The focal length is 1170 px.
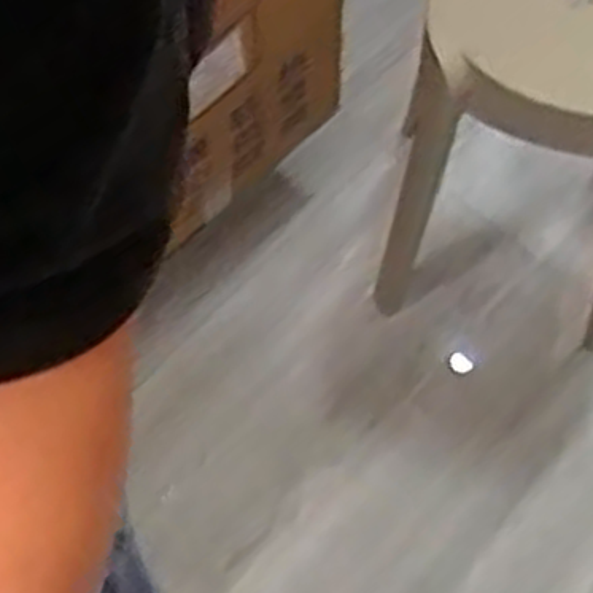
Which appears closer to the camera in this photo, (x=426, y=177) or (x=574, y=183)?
(x=426, y=177)

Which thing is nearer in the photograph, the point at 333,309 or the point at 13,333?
the point at 13,333

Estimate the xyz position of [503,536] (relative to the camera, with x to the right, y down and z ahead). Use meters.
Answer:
(0.222, 0.258, 1.259)

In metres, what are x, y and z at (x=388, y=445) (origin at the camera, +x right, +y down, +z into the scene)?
(0.104, 0.170, 1.330)

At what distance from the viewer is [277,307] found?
1.428 metres

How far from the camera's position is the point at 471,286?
1.364 metres

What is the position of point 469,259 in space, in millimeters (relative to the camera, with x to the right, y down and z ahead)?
(203, -43, 1389)

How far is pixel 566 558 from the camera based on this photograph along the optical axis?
1.230 metres

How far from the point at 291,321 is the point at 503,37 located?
0.433 meters

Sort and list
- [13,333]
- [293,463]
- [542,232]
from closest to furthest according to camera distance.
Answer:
[13,333], [293,463], [542,232]

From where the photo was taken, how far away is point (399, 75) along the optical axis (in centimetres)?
137.9

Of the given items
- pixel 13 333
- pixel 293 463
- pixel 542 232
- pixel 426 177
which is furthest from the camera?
pixel 542 232

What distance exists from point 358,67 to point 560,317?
0.430 m

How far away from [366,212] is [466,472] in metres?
0.356

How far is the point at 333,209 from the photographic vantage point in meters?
1.504

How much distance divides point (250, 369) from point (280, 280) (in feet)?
0.397

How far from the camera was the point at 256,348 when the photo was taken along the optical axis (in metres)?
1.407

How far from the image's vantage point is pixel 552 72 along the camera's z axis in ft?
3.757

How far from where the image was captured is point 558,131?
1.075 meters

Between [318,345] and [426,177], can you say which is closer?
[426,177]

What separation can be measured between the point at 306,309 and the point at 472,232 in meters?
0.220

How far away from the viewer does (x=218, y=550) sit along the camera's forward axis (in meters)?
1.281

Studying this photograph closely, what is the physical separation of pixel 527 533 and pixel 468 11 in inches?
21.58
